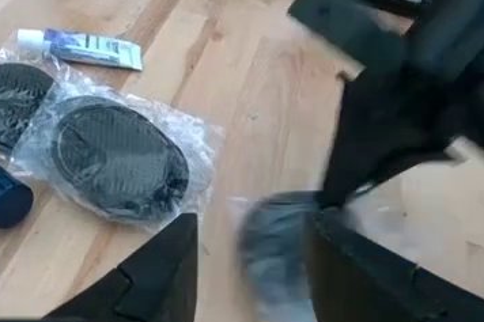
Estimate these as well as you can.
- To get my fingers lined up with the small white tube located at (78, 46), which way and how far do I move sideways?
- The side-to-side move that centers the gripper on the small white tube located at (78, 46) is 11.6 cm to the left.
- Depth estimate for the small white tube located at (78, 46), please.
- The depth of the small white tube located at (78, 46) is 35.7 cm.
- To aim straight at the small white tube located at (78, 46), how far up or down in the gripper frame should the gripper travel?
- In gripper coordinates, the vertical delta from the gripper's pointing axis to the small white tube located at (78, 46) is 1.2 cm up.
